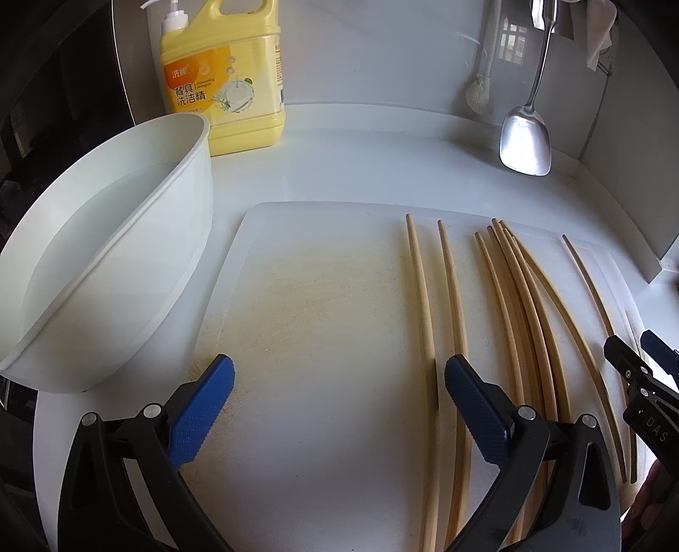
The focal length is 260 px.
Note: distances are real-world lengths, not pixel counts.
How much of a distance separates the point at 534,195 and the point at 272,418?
346mm

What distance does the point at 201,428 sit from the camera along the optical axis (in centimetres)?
7.3

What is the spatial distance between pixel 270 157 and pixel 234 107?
7.5 centimetres

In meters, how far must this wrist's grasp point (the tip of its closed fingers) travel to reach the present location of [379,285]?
0.043

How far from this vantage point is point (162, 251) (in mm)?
108

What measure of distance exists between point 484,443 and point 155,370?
0.164 m

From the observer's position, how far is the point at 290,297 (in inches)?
5.48

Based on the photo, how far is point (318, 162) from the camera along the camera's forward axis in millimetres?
248

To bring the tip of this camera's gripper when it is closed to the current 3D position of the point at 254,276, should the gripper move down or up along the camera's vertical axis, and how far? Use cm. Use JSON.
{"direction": "up", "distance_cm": 4.0}

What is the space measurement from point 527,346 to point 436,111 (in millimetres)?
332

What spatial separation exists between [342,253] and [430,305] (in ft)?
0.199

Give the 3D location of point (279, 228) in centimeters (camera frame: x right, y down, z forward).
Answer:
(-4.1, -3.9, 17.2)

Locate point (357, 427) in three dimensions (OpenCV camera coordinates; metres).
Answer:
(0.007, 0.061, 0.100)

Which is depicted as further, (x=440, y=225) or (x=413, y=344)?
(x=440, y=225)

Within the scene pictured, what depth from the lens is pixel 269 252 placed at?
0.520ft

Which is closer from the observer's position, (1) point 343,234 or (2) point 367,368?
(2) point 367,368

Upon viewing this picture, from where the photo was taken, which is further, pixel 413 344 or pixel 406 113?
pixel 406 113

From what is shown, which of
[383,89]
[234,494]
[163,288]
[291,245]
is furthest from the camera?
[383,89]

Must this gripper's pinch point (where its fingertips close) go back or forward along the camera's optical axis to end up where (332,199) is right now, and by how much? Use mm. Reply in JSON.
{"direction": "forward", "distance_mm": 76}

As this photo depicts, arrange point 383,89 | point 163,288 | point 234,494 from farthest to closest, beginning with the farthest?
point 383,89, point 163,288, point 234,494

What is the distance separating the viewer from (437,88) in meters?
0.266

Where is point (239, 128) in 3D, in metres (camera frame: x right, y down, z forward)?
(-0.115, -0.178, 0.243)

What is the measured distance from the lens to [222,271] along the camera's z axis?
0.491ft

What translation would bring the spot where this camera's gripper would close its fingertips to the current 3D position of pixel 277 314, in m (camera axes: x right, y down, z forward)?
(-0.032, -0.019, 0.002)

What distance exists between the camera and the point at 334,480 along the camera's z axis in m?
0.086

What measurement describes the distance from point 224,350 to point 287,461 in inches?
2.46

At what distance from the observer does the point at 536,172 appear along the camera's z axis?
259 millimetres
